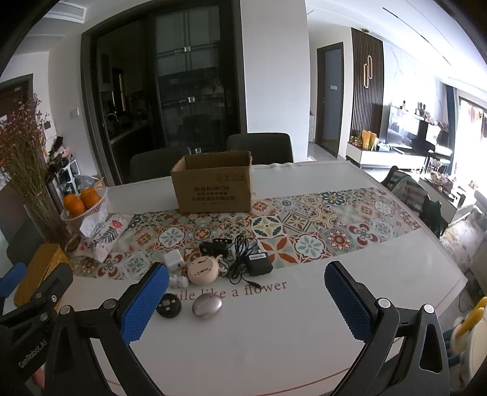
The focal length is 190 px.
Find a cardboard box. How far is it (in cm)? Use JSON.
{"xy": [213, 182], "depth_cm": 52.1}
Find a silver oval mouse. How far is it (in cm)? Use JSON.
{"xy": [207, 305], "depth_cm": 31.3}
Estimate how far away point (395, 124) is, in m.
2.26
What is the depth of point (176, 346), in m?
0.26
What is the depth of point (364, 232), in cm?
47.8
